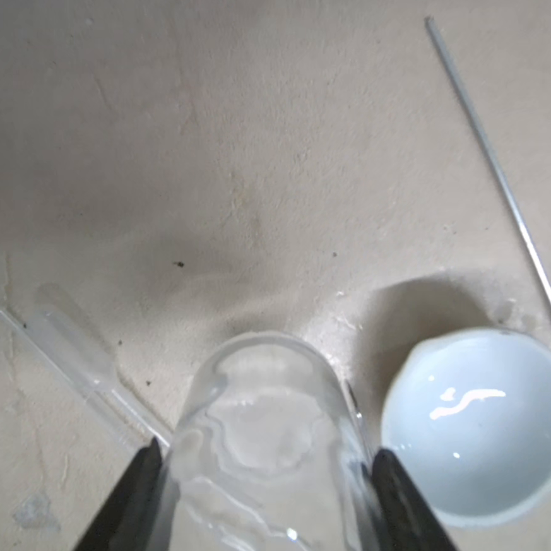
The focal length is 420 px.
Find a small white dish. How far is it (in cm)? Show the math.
Position in the image: (479, 423)
Edges: (424, 341), (543, 497)
Size in the image = √((543 − 424)² + (497 − 341)²) = 196 px
True size ≈ 6.8 cm
Distance = focal length × true size ÷ size in the image = 420 × 6.8 ÷ 196 = 14.6 cm
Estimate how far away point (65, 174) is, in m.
0.143
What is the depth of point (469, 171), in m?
0.149
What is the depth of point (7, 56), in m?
0.137
